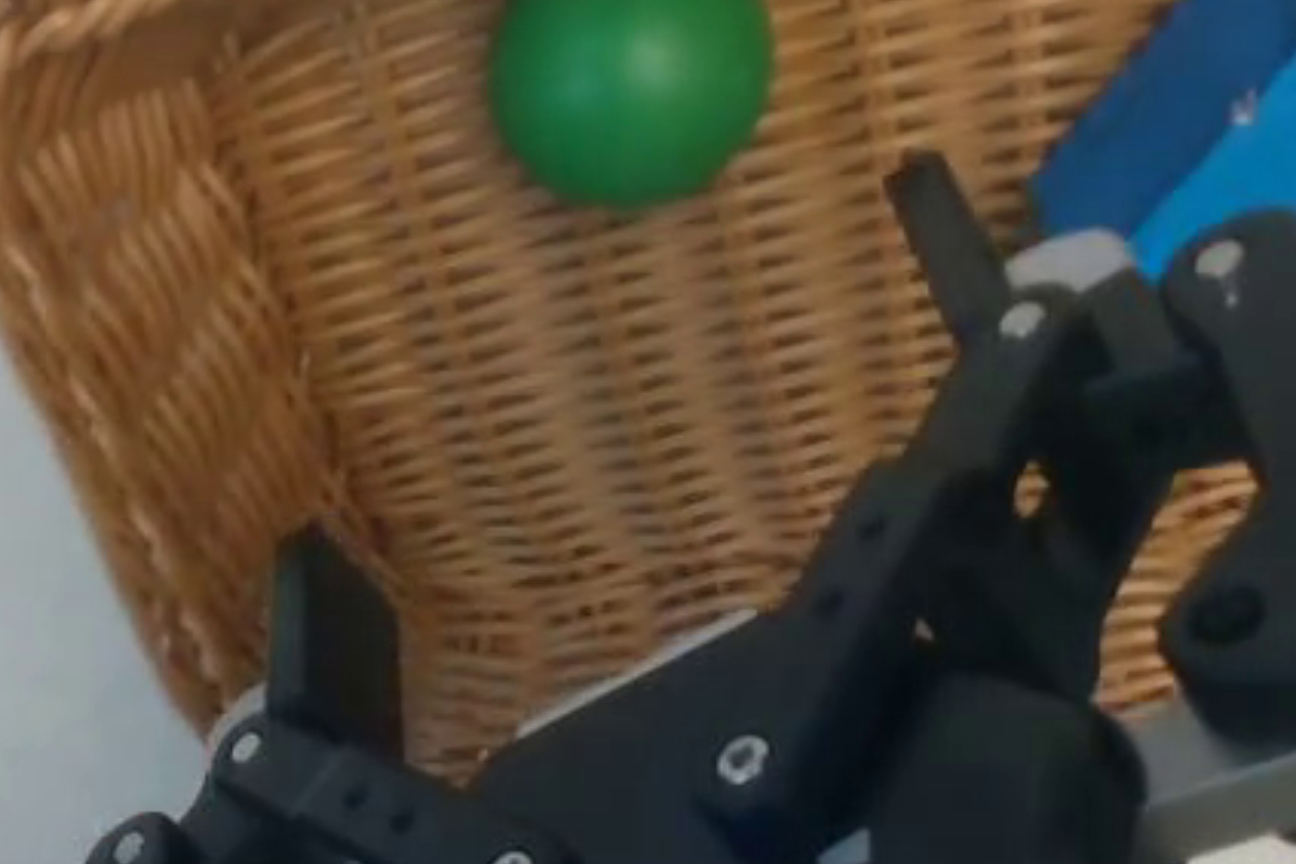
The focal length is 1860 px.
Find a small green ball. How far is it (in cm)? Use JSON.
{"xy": [629, 56], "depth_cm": 28.5}
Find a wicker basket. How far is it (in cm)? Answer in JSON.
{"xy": [142, 369], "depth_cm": 32.1}
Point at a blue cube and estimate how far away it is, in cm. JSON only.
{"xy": [1202, 72], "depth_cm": 27.8}
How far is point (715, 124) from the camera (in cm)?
29.3
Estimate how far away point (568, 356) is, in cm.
34.8
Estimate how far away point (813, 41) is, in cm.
31.1
